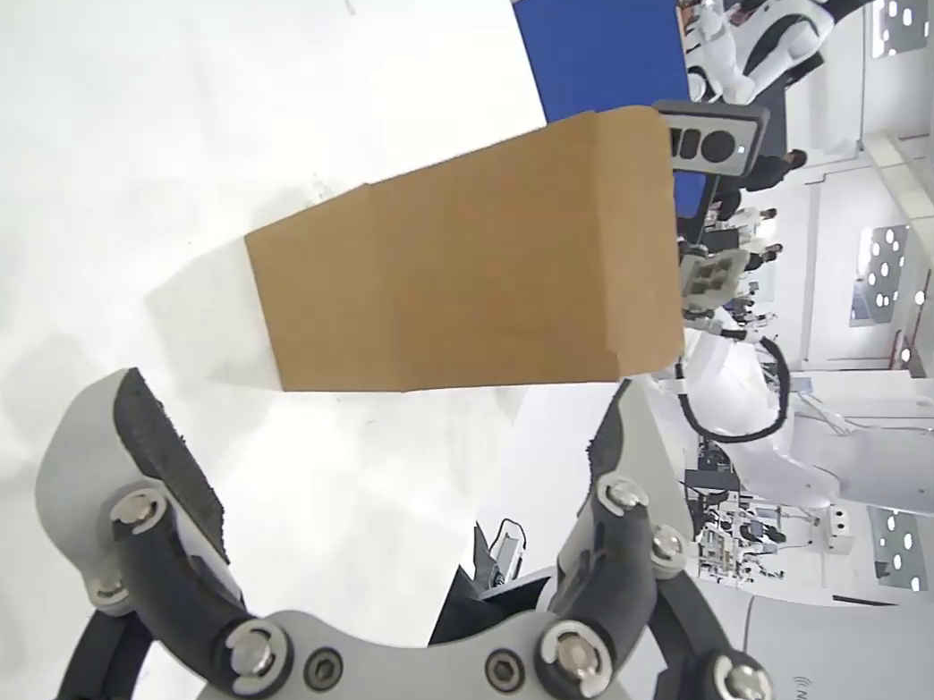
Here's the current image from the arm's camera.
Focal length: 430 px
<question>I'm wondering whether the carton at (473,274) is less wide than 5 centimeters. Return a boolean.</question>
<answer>False</answer>
